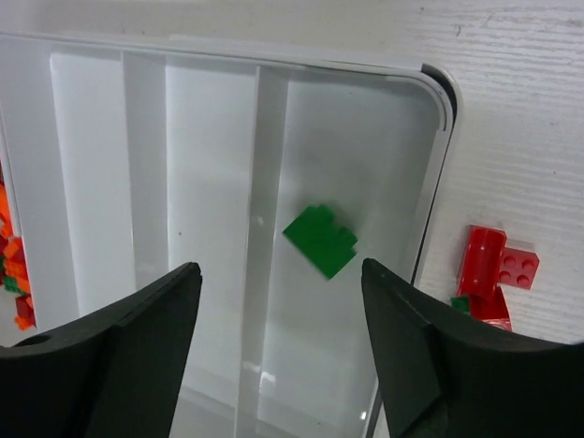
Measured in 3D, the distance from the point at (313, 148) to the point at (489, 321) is 121 mm.
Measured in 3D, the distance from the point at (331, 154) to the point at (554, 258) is 119 mm.
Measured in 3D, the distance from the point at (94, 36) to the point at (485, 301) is 280 mm.
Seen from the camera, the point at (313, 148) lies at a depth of 196 mm.
